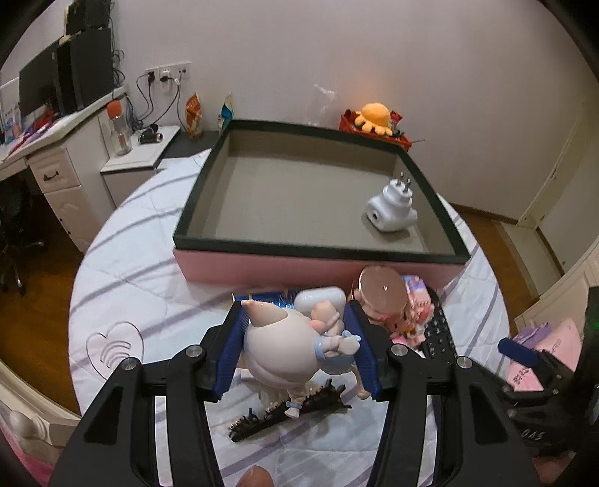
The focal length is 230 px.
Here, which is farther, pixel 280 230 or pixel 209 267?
pixel 280 230

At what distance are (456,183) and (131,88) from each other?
2.253m

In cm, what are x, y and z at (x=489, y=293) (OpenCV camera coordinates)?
(27.8, 6.7, 23.5)

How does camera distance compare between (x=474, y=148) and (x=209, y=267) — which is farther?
(x=474, y=148)

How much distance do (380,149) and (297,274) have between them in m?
0.278

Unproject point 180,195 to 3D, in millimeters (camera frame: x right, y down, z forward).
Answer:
(-146, -66, 266)

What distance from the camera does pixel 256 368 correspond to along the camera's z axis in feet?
0.328

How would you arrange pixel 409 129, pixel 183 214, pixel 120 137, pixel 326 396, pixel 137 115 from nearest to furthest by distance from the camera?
pixel 326 396 < pixel 183 214 < pixel 120 137 < pixel 137 115 < pixel 409 129

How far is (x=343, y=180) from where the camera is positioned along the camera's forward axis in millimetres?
329

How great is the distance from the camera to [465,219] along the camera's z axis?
1.662 m

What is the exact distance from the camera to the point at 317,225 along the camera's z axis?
0.261m

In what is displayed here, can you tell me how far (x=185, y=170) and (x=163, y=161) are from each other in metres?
0.716

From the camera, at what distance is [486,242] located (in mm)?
1528

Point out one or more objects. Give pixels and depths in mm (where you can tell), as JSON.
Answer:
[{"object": "striped bedspread", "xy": [131, 270], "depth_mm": 190}, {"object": "pink box", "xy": [318, 268], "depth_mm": 186}, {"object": "white case", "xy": [320, 298]}, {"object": "doll figurine", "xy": [285, 352], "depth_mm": 97}, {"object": "black hair clip", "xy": [255, 423], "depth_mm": 125}]

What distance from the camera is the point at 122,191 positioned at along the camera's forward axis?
2.736ft

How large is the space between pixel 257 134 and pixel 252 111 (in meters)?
0.866

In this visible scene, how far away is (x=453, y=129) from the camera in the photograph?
1.084 meters

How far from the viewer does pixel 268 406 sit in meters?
0.136
